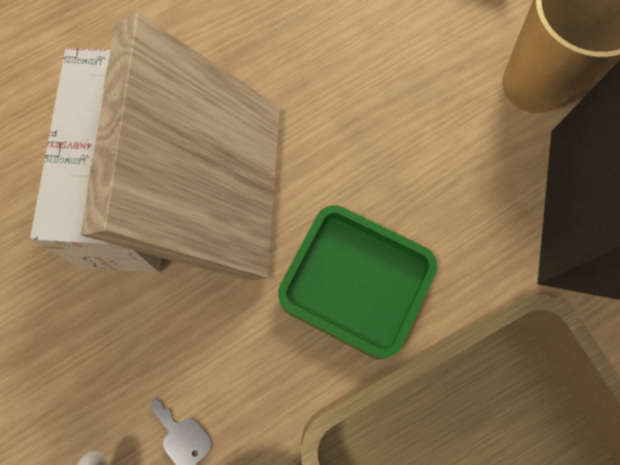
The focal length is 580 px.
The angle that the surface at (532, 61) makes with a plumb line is 7 deg.
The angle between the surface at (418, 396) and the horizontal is 0 deg.
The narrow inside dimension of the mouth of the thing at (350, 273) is 7 centimetres.
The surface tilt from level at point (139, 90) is 54 deg.
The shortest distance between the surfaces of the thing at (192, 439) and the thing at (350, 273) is 9 centimetres.
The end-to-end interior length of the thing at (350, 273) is 8 centimetres.
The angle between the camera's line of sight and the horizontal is 75 deg.
